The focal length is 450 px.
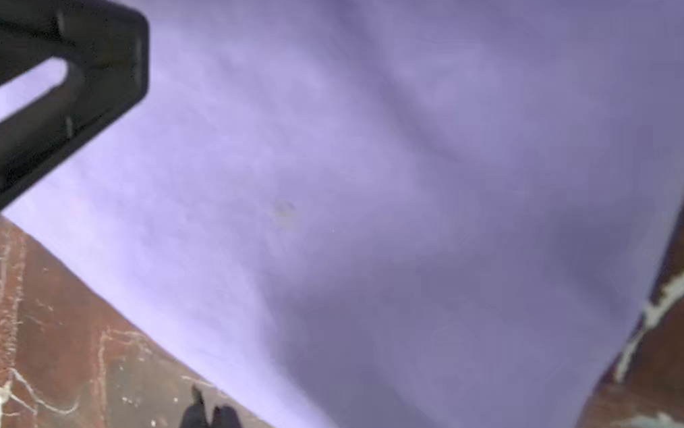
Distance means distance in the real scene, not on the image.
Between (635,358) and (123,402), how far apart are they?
157mm

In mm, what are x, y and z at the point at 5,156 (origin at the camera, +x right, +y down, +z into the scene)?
(-50, -8, 58)

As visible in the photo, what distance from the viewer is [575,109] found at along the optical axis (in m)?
0.111

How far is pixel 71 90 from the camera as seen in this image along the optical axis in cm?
6.5

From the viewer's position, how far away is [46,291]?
0.570 feet

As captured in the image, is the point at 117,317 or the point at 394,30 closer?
the point at 394,30

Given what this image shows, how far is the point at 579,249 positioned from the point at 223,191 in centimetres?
8.3

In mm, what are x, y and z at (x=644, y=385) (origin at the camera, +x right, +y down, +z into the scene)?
(61, 33, 126)

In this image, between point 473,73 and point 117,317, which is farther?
point 117,317

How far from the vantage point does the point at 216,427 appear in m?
0.085

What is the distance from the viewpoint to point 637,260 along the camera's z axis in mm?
118

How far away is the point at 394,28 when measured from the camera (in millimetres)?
107

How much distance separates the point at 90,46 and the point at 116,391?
5.85 inches

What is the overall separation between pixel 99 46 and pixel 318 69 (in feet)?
0.186

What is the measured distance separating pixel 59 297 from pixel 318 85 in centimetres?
14.2

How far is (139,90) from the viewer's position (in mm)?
74

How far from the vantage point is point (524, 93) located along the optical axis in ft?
0.361

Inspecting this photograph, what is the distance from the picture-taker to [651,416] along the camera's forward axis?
0.127 m

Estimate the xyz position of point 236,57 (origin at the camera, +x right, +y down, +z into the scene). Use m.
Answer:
(-0.027, -0.038, 0.112)

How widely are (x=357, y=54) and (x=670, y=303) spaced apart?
0.267 ft
